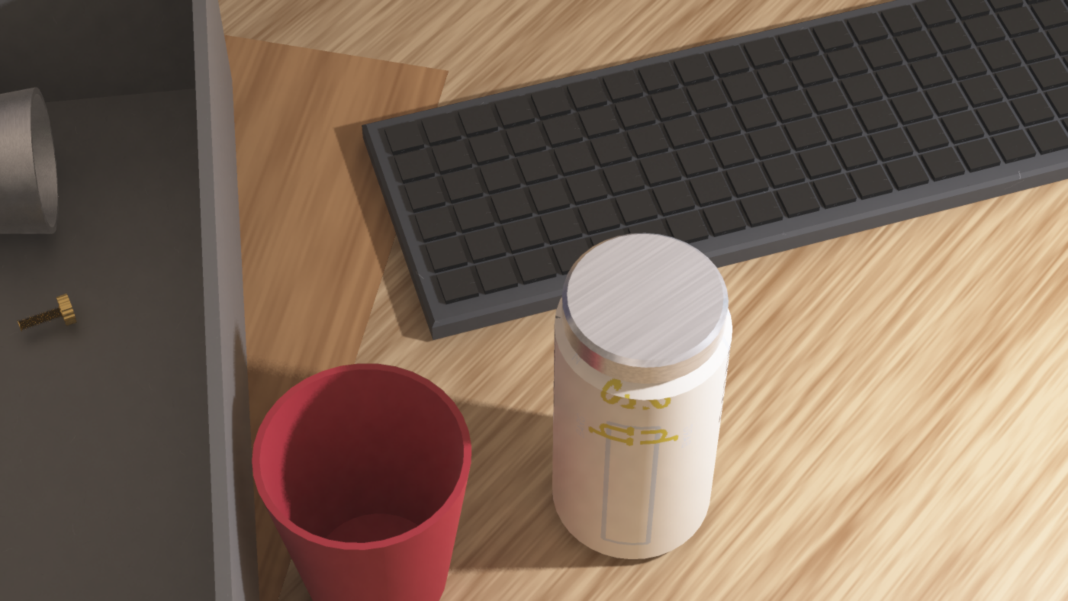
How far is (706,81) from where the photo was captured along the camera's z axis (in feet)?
3.417

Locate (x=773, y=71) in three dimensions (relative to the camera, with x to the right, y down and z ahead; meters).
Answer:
(0.121, -0.116, 1.046)

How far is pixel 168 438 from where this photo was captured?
93.3 centimetres

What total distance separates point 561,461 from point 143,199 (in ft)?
0.911

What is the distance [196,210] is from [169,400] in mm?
111

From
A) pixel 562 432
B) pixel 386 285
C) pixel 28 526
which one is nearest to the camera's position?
pixel 562 432

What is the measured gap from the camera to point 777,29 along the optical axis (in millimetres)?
1067

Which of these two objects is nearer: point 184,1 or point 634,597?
point 634,597

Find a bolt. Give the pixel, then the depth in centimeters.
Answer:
[52, 314], 96.3 centimeters

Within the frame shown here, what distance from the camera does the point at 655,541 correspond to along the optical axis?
0.884 m

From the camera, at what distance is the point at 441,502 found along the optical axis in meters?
0.875

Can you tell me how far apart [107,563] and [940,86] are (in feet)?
1.542

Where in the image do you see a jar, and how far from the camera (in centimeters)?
(638, 393), 79.3 centimeters

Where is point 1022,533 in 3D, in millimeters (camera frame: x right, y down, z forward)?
(215, 102, 908)

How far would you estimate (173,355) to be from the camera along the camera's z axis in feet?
3.151

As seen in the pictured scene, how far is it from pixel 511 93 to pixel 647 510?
26.9cm

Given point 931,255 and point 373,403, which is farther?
point 931,255

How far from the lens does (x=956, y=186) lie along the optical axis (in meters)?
1.005

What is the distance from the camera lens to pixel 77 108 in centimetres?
105.0
